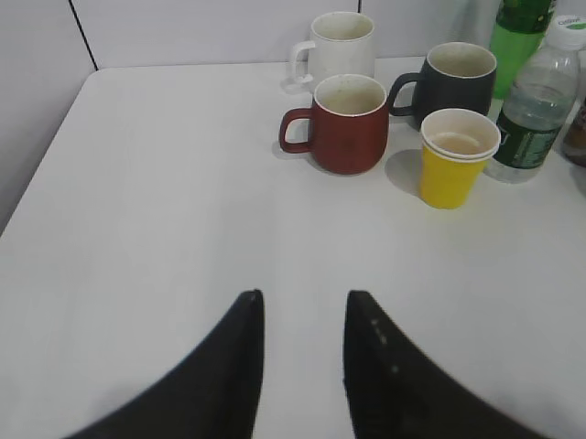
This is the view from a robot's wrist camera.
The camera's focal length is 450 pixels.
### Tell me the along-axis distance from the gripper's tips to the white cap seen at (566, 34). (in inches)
12.1 inches.

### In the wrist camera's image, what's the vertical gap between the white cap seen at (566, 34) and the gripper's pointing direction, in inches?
Up 2.9 inches.

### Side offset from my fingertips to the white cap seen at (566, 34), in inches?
Right 8.8 inches.

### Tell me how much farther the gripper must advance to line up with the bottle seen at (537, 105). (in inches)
13.2 inches.

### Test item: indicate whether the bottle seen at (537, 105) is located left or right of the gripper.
Right.

